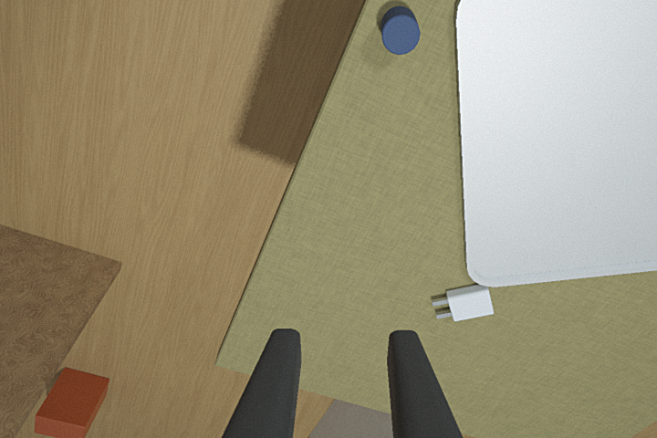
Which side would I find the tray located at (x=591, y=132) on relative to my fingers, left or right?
right

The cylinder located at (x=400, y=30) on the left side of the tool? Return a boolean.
false

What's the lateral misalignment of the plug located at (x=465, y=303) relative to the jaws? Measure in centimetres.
right by 13.0 cm

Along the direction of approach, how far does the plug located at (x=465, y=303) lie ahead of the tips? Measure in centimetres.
approx. 29.9 cm

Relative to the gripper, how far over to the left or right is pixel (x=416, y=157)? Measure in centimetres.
right by 6.3 cm

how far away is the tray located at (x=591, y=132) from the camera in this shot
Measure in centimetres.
approx. 41.9 cm

